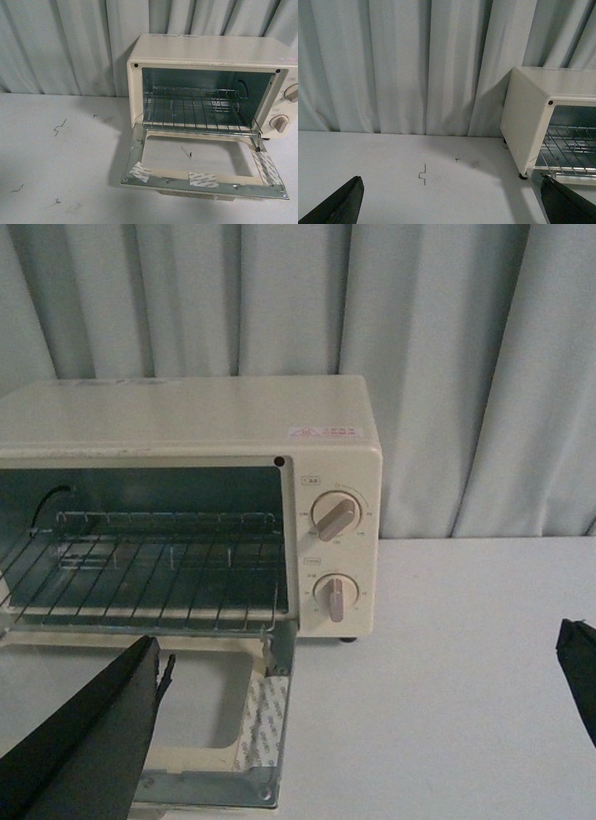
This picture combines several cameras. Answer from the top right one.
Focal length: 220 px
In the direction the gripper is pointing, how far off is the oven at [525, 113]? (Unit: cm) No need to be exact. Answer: About 31 centimeters
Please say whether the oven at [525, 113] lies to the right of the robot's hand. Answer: Yes
